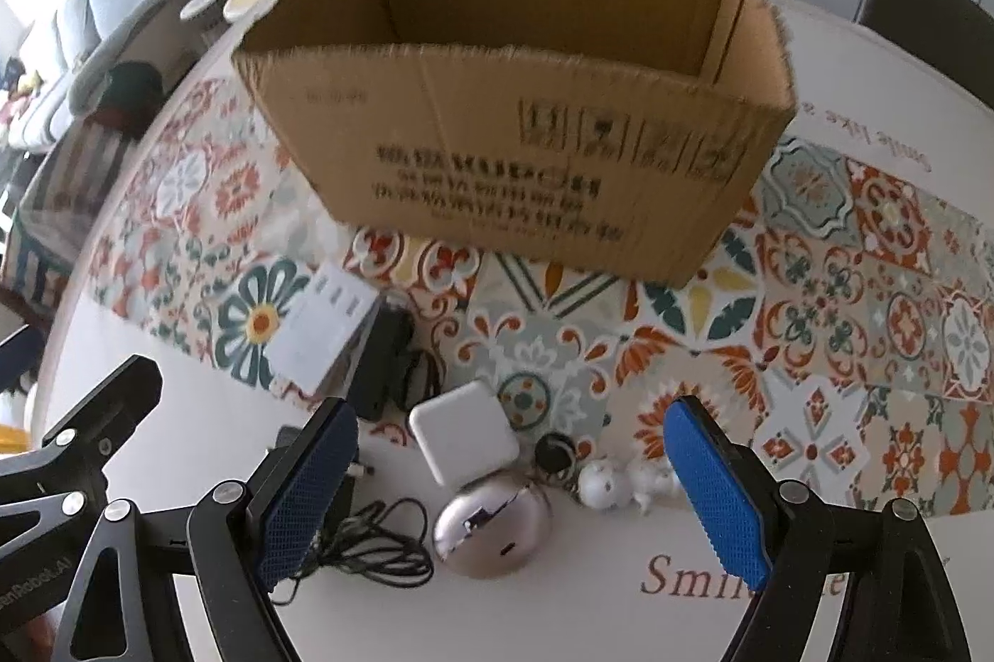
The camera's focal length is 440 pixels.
Centered and lined up on top of the white charger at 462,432, would the cardboard box at 568,91 extend past both ends of it? Format: JSON
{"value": "yes"}
Shooting from very close at one fixed distance, which of the cardboard box at 568,91 or the white charger would need more photos stitched together to cover all of it? Format: JSON
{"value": "the cardboard box"}
